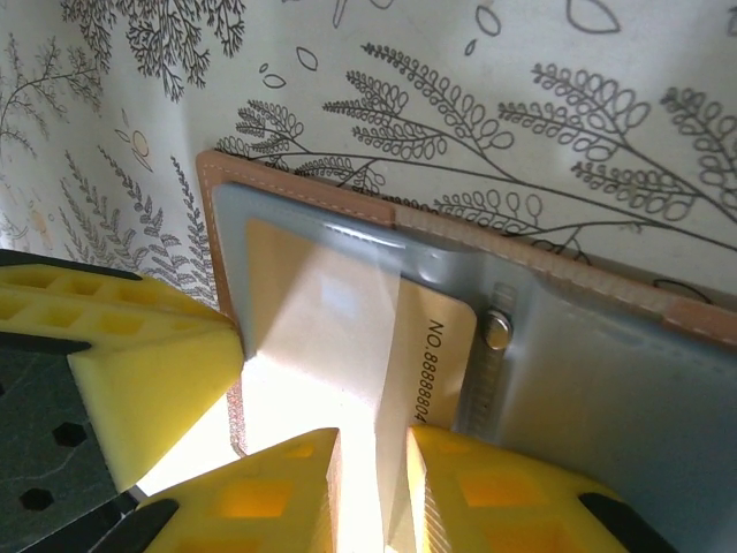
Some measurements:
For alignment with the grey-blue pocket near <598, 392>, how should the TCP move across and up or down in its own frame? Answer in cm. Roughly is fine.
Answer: To point right at the grey-blue pocket near <598, 392>, I need to shift 3 centimeters to the right and 3 centimeters up.
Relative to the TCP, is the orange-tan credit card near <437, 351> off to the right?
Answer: Yes.
